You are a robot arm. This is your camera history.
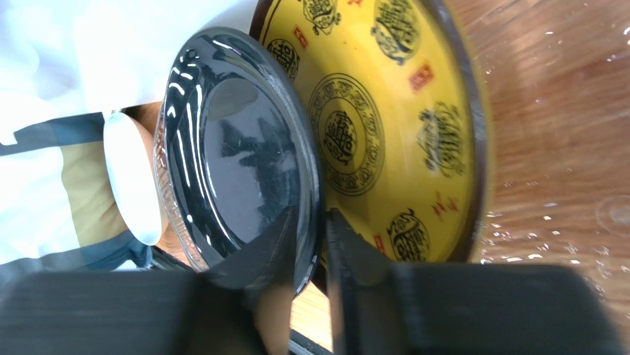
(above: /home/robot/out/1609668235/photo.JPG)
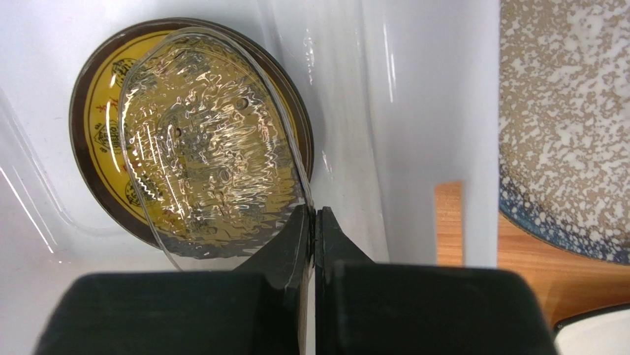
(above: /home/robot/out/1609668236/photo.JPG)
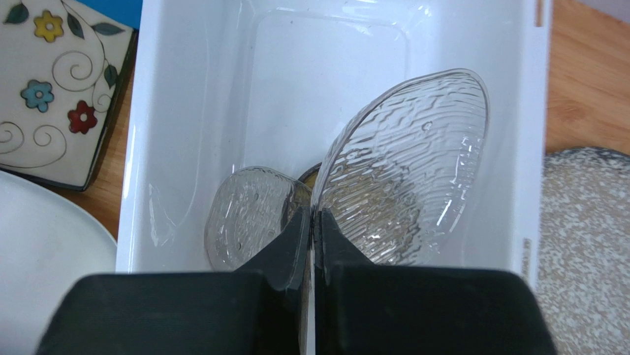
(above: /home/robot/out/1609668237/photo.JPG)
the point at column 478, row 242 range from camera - 277 millimetres
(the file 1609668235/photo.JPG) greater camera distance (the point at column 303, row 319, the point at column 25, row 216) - the point at column 25, row 216
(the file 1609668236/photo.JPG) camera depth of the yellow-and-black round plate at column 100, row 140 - 201 millimetres
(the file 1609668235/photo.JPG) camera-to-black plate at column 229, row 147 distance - 188 millimetres
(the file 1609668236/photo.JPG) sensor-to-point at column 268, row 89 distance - 172 millimetres
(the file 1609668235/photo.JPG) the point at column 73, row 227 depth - 566 millimetres
